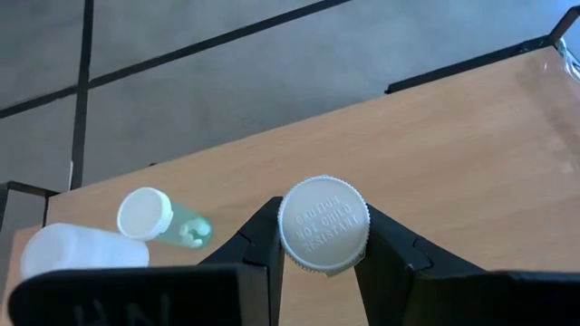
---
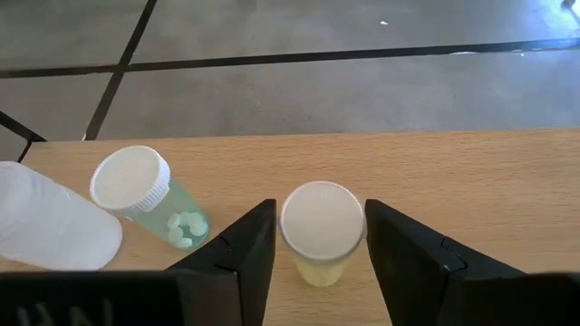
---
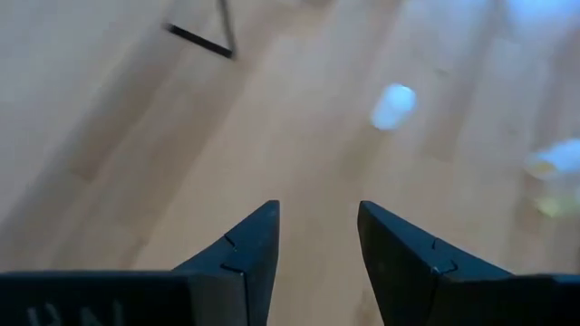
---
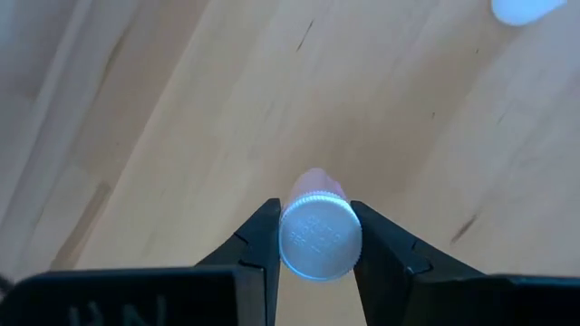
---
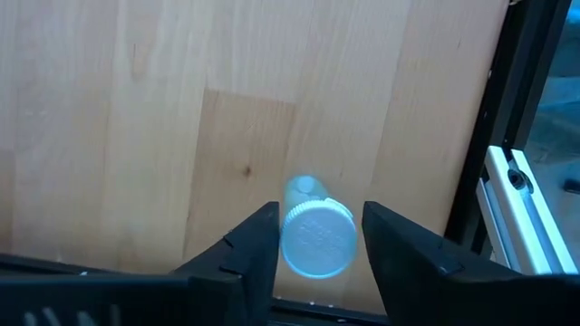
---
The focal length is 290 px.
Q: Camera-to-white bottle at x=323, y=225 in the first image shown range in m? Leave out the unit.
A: 0.08
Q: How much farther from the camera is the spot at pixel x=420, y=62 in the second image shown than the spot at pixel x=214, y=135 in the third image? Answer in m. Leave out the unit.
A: 1.24
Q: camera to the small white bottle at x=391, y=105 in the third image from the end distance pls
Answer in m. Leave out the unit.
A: 0.33
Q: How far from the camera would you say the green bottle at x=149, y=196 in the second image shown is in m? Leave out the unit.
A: 0.10
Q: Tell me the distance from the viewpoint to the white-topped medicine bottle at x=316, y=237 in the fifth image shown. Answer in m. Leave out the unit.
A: 0.10
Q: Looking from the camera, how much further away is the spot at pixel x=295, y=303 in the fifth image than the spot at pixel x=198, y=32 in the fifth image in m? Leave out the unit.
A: 0.02
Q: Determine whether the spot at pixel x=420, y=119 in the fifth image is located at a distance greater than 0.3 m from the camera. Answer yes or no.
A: No
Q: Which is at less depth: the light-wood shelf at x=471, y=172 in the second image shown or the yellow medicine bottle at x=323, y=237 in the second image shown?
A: yellow medicine bottle
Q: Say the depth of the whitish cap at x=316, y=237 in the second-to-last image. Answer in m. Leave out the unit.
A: 0.09
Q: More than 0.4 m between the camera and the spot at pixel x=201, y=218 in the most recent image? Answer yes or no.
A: No
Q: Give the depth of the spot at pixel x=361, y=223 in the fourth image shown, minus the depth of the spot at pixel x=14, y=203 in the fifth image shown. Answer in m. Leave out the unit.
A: -0.07
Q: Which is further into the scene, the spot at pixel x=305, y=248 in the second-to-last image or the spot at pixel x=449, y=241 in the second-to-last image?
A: spot at pixel x=449, y=241 in the second-to-last image
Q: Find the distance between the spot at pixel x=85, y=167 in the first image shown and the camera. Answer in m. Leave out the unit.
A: 1.49
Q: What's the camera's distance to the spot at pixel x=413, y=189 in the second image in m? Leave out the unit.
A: 0.16
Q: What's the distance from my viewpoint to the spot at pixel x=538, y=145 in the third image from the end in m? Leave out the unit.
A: 0.39
